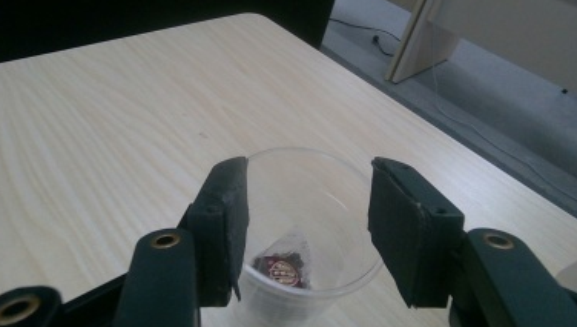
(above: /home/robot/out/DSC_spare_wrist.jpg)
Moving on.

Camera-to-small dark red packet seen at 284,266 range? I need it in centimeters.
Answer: That's 17.5 cm.
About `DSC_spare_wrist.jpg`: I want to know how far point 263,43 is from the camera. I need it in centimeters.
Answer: 40.7 cm, roughly.
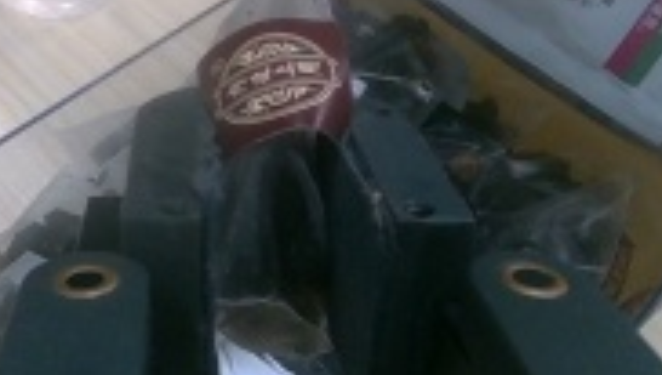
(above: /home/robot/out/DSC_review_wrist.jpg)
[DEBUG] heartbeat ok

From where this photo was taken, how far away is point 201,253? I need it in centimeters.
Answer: 7.9 cm or so.
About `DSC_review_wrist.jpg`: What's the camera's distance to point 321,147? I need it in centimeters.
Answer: Approximately 9.4 cm.
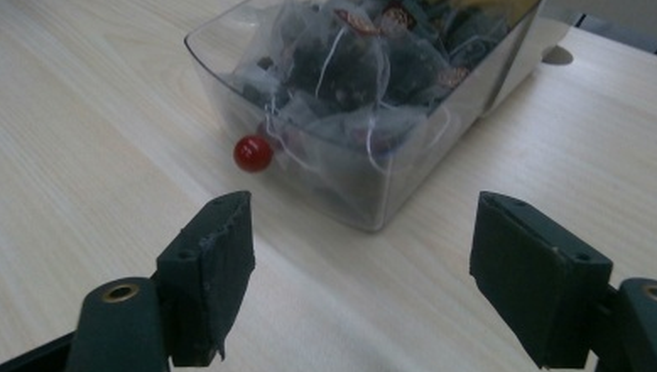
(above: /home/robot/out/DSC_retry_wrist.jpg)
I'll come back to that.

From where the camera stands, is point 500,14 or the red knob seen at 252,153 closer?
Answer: Pretty sure it's the red knob seen at 252,153.
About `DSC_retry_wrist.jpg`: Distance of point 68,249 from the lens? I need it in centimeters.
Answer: Estimated at 16.4 cm.
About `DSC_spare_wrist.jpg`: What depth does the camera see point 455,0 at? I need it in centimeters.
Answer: Approximately 122.2 cm.
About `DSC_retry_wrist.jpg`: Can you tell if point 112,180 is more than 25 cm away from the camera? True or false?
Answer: False.
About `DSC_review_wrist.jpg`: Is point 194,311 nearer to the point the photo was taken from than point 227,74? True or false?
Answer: True.
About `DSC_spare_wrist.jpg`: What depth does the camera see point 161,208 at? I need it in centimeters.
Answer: Roughly 23.0 cm.
